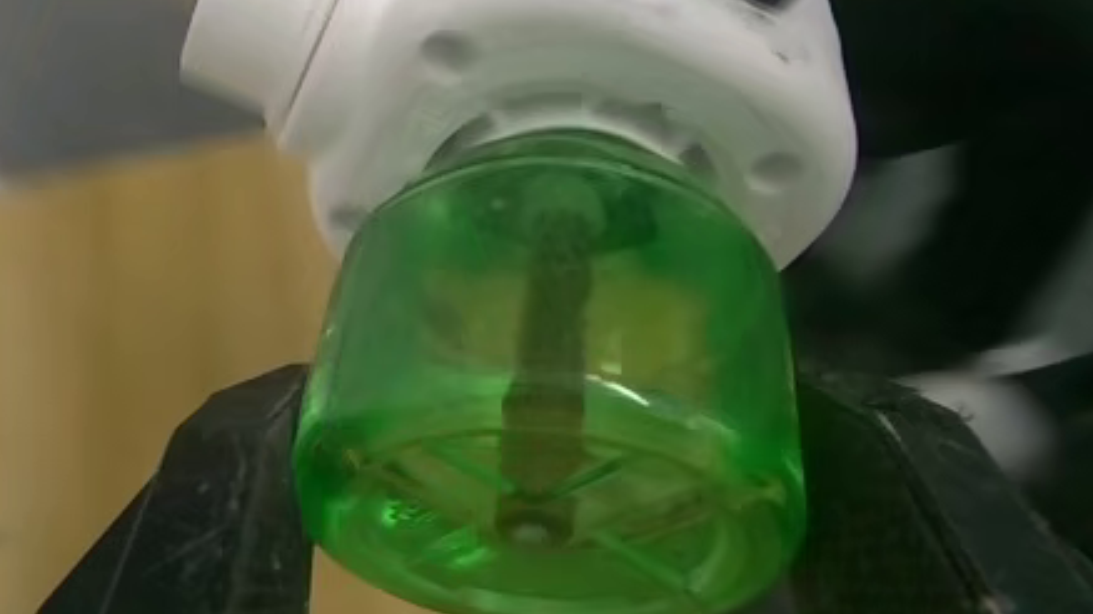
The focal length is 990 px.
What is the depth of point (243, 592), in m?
0.065
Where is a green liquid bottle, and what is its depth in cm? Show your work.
Pixel: (515, 502)
Edge pixels: (310, 381), (789, 381)
Apparent size = 789 - 310 = 479 px
Real size ≈ 3.9 cm
Depth = focal length * real size / apparent size = 990 * 3.9 / 479 = 8.1 cm
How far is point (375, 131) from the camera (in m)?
0.095
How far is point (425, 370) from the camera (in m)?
0.075
